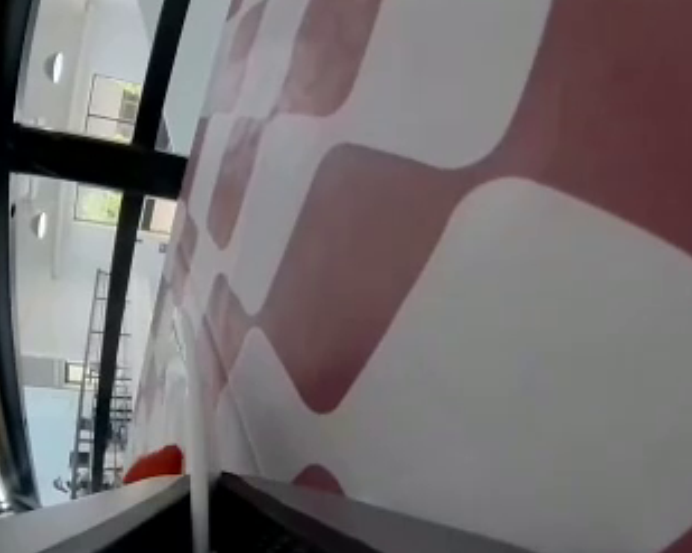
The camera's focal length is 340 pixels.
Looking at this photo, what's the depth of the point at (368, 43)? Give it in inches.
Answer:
4.5 inches
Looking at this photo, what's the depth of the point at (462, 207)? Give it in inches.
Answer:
3.3 inches
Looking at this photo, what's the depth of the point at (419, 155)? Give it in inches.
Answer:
3.7 inches
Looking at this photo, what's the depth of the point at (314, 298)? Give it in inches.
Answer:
4.9 inches
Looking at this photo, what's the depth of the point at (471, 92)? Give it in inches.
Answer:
3.3 inches
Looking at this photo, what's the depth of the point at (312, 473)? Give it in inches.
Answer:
4.3 inches
